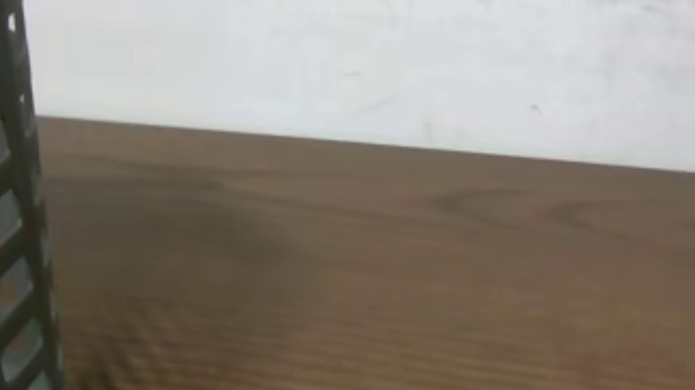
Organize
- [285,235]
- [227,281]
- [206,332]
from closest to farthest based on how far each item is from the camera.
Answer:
1. [206,332]
2. [227,281]
3. [285,235]

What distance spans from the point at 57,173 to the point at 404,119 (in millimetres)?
280

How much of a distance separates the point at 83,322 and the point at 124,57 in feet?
1.01

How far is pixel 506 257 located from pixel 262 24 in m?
0.29

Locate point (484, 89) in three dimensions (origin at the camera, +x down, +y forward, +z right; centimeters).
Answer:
(-8.6, 57.7, 11.3)

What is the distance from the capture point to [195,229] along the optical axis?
0.49m

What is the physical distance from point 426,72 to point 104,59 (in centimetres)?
28.1

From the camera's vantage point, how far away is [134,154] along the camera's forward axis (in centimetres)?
60.1

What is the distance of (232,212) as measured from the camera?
513 millimetres

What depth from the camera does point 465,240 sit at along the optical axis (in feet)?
1.56

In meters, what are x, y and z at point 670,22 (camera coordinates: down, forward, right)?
(-0.131, 0.525, 0.245)

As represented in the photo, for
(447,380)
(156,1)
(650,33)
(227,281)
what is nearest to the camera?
(447,380)

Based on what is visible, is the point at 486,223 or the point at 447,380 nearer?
the point at 447,380

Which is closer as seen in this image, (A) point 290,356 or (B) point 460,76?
(A) point 290,356

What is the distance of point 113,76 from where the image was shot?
65.0cm

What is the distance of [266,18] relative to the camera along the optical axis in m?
0.59

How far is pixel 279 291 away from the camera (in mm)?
424

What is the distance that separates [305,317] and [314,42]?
0.27 metres

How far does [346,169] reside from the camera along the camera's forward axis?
574 mm

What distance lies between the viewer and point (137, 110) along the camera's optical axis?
0.66 m

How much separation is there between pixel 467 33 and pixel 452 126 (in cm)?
7.8

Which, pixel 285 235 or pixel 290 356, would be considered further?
pixel 285 235

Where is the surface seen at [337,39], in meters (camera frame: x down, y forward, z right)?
(-0.124, 0.587, -0.006)
